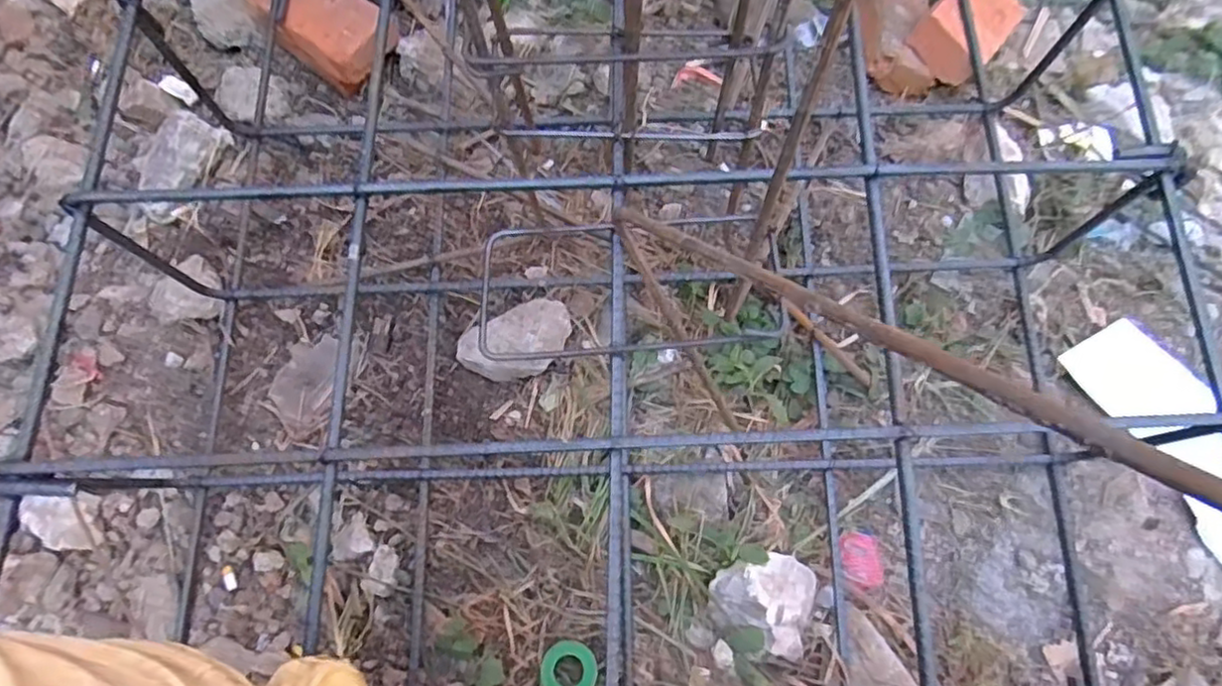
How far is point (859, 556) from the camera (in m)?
0.576
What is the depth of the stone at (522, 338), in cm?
63.6
